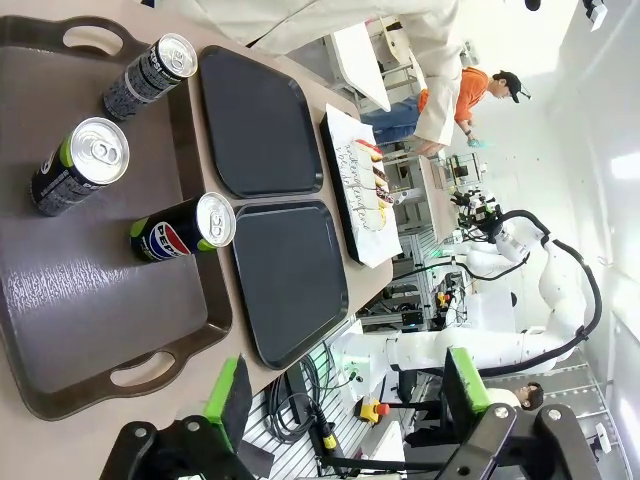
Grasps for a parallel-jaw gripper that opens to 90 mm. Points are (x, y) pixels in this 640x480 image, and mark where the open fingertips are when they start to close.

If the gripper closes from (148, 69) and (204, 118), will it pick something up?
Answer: No

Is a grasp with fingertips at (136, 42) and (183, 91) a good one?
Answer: Yes

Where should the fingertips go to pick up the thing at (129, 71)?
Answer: [[140, 41], [178, 95]]

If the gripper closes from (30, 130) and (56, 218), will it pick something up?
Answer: No

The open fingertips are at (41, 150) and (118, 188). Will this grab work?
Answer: Yes

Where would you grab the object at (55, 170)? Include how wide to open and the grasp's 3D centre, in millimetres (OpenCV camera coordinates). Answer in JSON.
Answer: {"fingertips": [[60, 126], [109, 199]], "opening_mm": 73, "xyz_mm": [-185, -64, 238]}

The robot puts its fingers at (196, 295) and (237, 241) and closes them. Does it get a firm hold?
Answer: No

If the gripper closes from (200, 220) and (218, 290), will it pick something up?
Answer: No

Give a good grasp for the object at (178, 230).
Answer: [[186, 189], [205, 261]]

